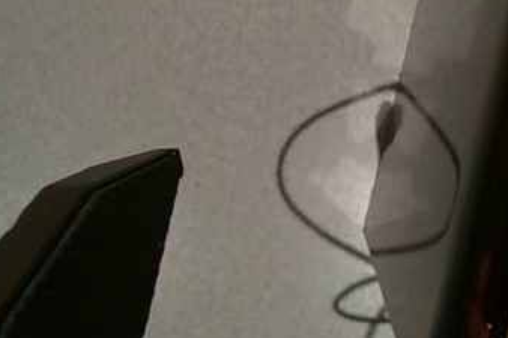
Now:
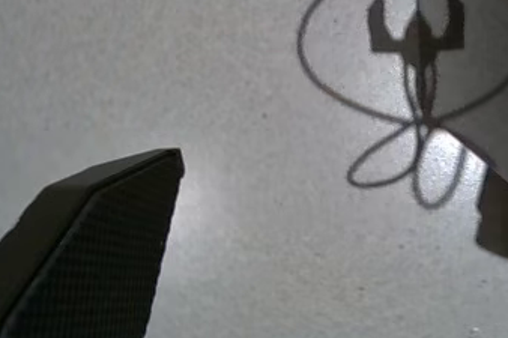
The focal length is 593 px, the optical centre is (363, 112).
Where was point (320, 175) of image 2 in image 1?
[234, 266]
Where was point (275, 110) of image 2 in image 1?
[210, 182]
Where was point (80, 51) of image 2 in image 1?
[32, 60]
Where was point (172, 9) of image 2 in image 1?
[140, 46]
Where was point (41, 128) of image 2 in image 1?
out of view
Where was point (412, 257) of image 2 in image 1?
out of view
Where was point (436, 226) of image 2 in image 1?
out of view
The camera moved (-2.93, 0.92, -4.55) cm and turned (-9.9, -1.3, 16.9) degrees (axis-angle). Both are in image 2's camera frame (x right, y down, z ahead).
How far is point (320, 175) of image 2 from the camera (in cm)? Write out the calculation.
Same point in image 1: (234, 266)
Lens distortion: small
With the camera's turn undone = (234, 266) rotated by (9.9, 1.3, -16.9) degrees = (286, 189)
Shift in x = 286 - 320 = -34 px
Pixels from centre = 286 - 363 = -77 px
Depth = (focal length · move right - pixels from centre · move ahead) / shift = (593 · (-2.93) - (-77) · (-4.55)) / (-34) = (-1737.49 - 350.35) / (-34) = -2087.84 / (-34) = 61.4 cm
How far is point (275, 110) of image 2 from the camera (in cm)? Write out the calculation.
Same point in image 1: (210, 182)
Lens distortion: small
With the camera's turn undone = (210, 182) rotated by (9.9, 1.3, -16.9) degrees = (237, 119)
Shift in x = 237 - 275 = -38 px
Pixels from centre = 237 - 363 = -126 px
Depth = (focal length · move right - pixels from centre · move ahead) / shift = (593 · (-2.93) - (-126) · (-4.55)) / (-38) = (-1737.49 - 573.3) / (-38) = -2310.79 / (-38) = 60.8 cm
